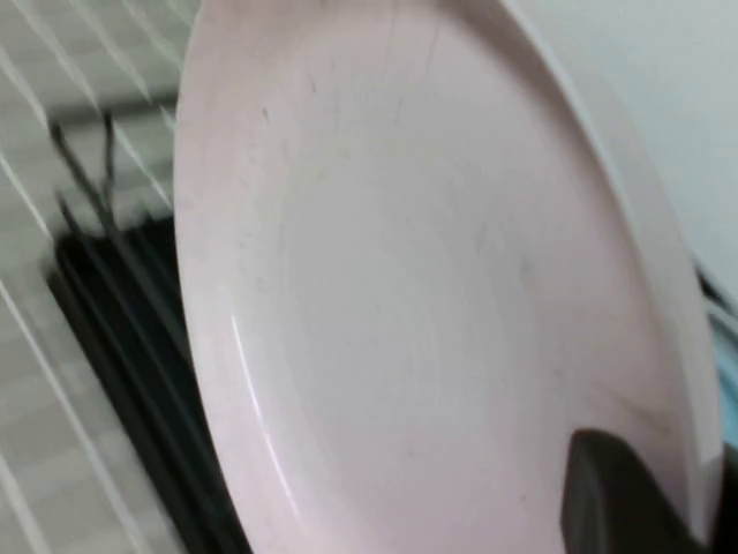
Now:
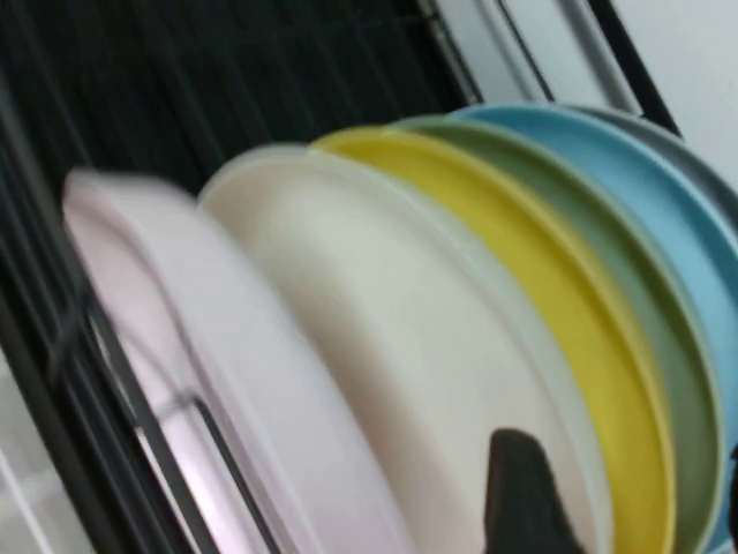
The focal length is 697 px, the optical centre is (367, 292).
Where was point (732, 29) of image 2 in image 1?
[726, 184]
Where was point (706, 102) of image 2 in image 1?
[710, 240]
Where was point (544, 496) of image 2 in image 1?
on the gripper
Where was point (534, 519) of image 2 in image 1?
on the gripper
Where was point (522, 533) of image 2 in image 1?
on the gripper
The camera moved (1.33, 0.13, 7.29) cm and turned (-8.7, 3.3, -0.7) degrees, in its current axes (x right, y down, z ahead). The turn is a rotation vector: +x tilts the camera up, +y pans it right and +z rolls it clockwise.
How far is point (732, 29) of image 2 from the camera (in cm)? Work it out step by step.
Match in image 1: (726, 184)
Lens distortion: small
With the camera's turn undone = (726, 184) rotated by (8.7, -3.3, 0.7) degrees = (690, 81)
Parallax in y = 81 - 29 = 52 px
Pixels from centre = 81 - 292 = -211 px
Depth = (focal length * move down - pixels from centre * move ahead) / parallax = (697 * 0.13 - (-211) * 7.29) / 52 = (90.61 - (-1538.19)) / 52 = 1628.8 / 52 = 31.3 cm
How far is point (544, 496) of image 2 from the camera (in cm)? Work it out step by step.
Match in image 1: it moves with the camera, so can't triangulate
Depth: about 9.3 cm
